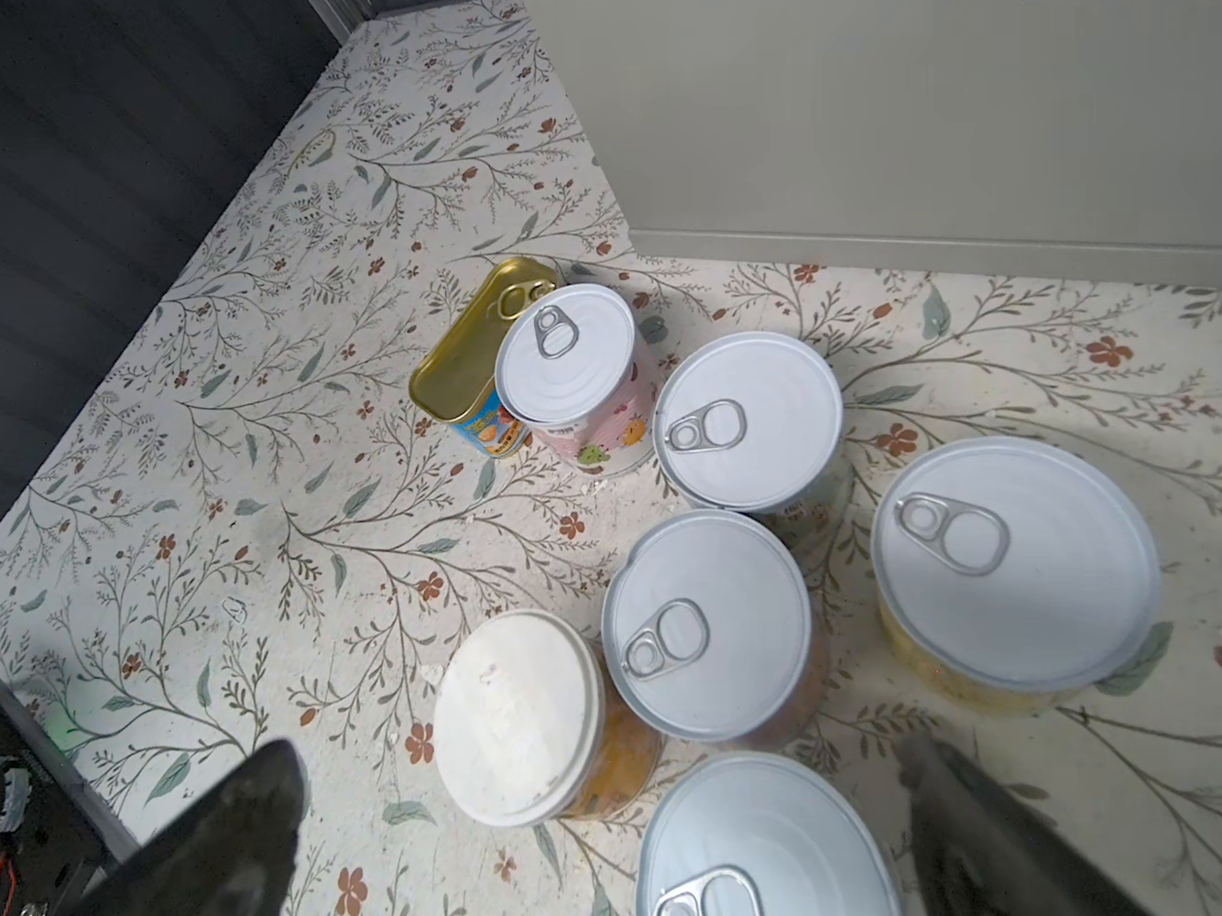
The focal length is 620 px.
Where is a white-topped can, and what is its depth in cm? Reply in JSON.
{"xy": [576, 372], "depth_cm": 29.2}
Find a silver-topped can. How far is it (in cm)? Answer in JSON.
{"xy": [765, 887], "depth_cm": 17.7}
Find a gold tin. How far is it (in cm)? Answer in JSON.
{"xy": [453, 395], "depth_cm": 33.5}
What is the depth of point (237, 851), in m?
0.078
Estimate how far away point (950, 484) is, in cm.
20.6
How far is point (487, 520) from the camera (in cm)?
34.8
